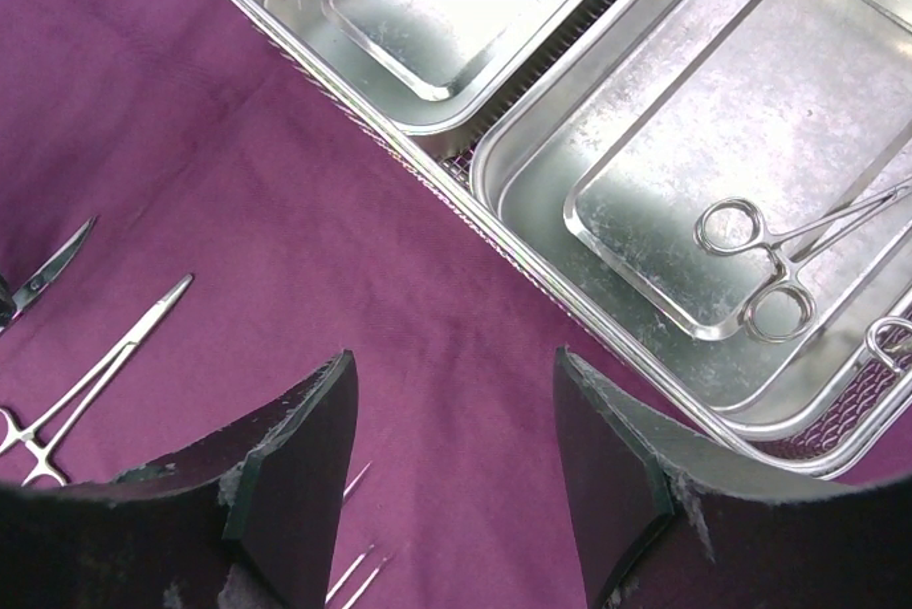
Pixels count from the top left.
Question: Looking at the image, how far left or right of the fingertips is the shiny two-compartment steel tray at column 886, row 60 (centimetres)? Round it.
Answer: My estimate is 20 centimetres right.

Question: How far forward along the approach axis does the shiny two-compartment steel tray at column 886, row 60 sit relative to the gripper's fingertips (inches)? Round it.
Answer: I'd say 7 inches.

